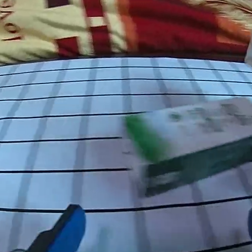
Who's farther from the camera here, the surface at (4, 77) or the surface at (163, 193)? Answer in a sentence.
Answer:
Comparing how far the surface at (4, 77) and the surface at (163, 193) are from the camera, the farther is the surface at (4, 77).
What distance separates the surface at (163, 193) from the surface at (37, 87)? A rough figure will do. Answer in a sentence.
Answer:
The direct distance between the surface at (163, 193) and the surface at (37, 87) works out to 0.23 metres.
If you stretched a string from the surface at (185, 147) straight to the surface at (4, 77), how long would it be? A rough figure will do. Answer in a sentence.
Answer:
The actual distance between the surface at (185, 147) and the surface at (4, 77) is close to 0.31 metres.
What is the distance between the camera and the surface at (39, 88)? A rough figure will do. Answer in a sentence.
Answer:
Seen from the camera, the surface at (39, 88) lies at a depth of 0.30 metres.
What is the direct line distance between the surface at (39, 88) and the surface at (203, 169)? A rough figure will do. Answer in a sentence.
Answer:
The actual distance between the surface at (39, 88) and the surface at (203, 169) is close to 0.23 metres.
